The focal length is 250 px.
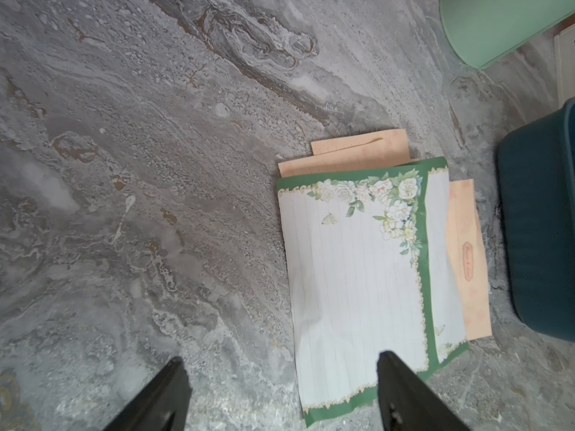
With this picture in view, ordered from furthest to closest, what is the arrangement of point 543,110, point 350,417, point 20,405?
point 543,110 → point 350,417 → point 20,405

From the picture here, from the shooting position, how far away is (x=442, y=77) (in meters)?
0.286

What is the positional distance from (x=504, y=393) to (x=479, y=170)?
227 mm

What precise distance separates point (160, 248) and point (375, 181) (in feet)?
0.527

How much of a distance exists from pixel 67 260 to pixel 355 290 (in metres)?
0.187

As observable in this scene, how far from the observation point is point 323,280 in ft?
0.603

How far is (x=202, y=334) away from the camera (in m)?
0.160

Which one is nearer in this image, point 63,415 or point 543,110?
point 63,415

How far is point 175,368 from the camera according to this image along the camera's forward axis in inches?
3.27

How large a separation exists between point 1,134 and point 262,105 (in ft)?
0.512

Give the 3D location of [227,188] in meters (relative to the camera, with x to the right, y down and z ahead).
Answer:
(-0.043, -0.018, 0.178)

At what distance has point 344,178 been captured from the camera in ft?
0.633

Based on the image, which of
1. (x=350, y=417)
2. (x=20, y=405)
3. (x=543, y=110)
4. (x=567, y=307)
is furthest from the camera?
(x=543, y=110)

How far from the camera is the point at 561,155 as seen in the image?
0.241 metres

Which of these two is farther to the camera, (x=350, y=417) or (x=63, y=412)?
(x=350, y=417)

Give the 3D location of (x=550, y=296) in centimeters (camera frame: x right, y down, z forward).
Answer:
(25.6, 7.4, 24.5)

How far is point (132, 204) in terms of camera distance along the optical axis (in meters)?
0.155

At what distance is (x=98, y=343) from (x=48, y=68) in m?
0.155

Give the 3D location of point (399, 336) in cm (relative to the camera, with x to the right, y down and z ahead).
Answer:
(8.9, 9.0, 19.9)

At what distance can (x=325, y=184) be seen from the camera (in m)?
0.188

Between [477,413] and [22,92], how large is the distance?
1.419 ft

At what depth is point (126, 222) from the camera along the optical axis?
15.2cm

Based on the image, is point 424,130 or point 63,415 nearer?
point 63,415
